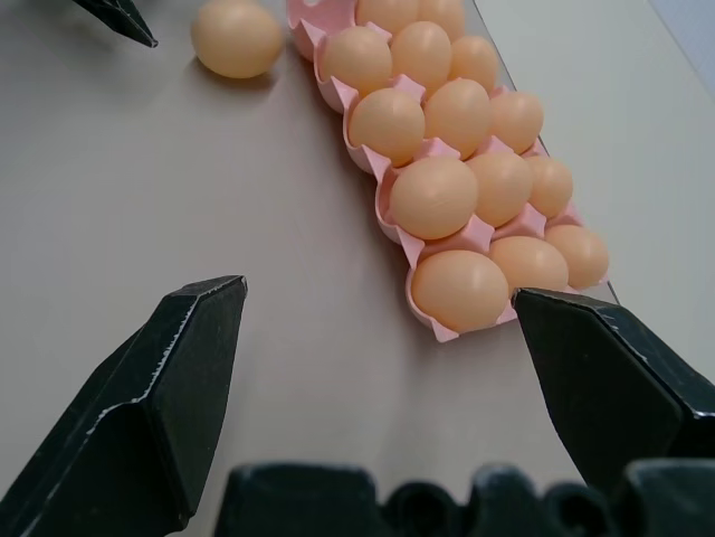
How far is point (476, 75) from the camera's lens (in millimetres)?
280

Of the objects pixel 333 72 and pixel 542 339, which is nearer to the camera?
pixel 542 339

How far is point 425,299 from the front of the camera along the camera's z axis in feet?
0.670

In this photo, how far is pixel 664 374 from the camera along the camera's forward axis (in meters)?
0.061

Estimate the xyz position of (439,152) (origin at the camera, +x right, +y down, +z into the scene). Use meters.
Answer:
(0.048, -0.062, 0.239)

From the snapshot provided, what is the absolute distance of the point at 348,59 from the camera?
9.09 inches

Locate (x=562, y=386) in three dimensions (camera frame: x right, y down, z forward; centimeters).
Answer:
(4.0, 2.3, 8.3)

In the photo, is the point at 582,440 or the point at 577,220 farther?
the point at 577,220

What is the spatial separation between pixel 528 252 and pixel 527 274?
0.48 inches

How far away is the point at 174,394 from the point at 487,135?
0.253 meters

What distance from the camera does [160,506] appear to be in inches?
2.50

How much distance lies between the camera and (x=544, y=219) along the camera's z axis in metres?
0.253

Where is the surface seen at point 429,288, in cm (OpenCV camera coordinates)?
(3.6, 1.0, 20.4)

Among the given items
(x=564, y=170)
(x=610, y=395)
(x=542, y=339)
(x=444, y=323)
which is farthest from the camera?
(x=564, y=170)

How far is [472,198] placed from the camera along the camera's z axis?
21.3 centimetres

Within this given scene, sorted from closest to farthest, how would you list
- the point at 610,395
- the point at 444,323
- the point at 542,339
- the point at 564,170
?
the point at 610,395 → the point at 542,339 → the point at 444,323 → the point at 564,170

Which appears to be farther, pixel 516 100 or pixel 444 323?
pixel 516 100

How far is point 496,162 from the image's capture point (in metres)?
0.238

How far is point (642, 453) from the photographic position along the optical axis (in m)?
0.063

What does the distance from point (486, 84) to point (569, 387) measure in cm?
25.4

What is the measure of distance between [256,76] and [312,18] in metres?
0.059

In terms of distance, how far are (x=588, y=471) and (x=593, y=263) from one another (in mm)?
200
